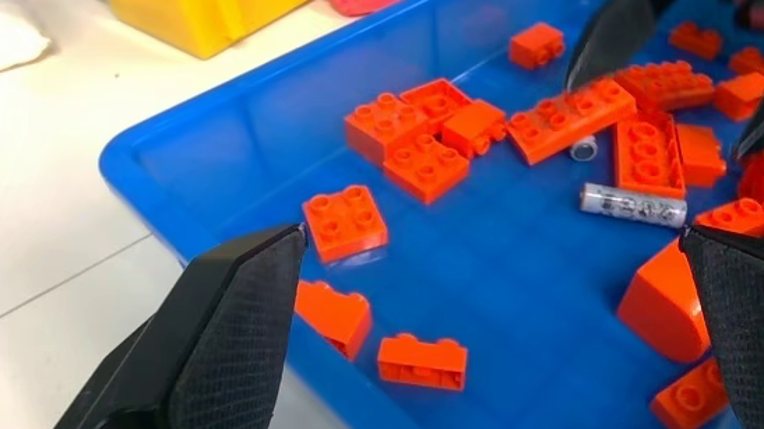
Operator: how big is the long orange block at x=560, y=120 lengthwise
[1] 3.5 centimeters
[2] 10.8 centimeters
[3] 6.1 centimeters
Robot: 3
